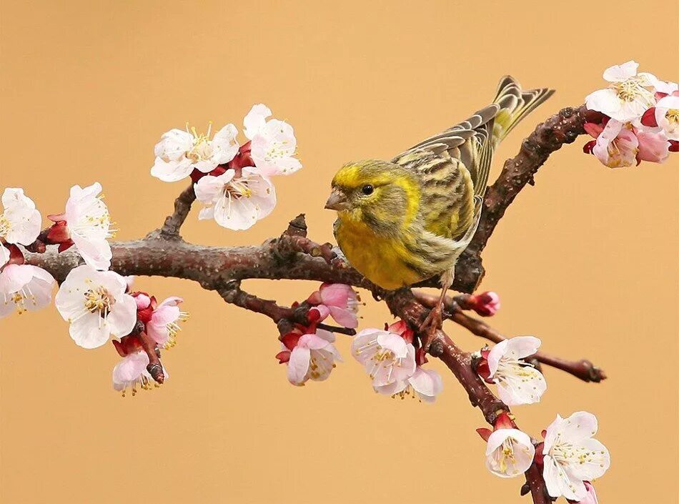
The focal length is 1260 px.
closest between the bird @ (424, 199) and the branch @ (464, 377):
the branch
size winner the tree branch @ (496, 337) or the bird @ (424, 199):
the bird
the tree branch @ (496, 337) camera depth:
51.3 centimeters
